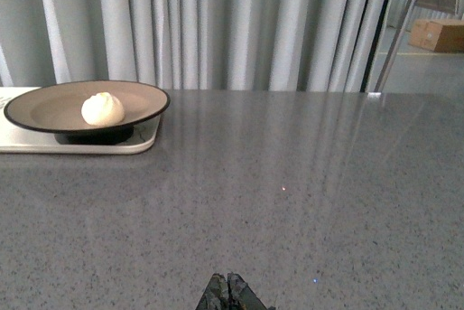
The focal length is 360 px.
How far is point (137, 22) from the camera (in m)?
0.664
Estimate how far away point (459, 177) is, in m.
0.429
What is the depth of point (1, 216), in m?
0.355
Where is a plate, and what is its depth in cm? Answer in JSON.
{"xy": [50, 109], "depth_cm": 53.1}
